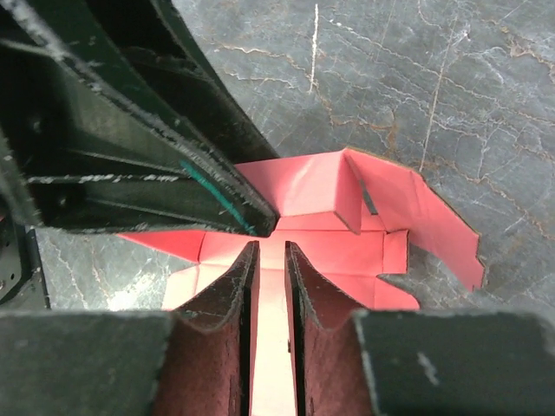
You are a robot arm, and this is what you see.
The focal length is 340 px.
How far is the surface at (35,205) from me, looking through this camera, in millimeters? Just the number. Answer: 108
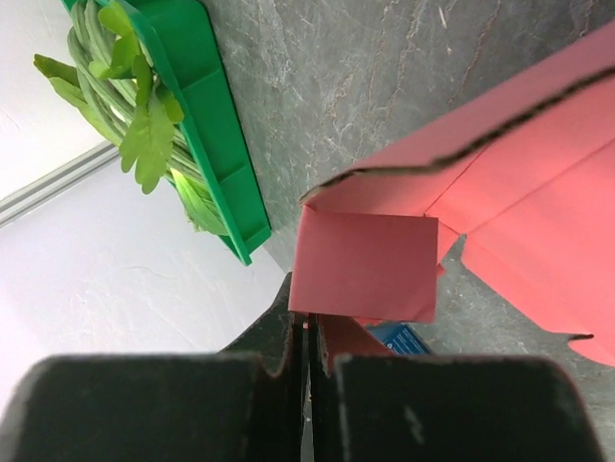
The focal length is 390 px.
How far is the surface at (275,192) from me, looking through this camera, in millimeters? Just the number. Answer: 461
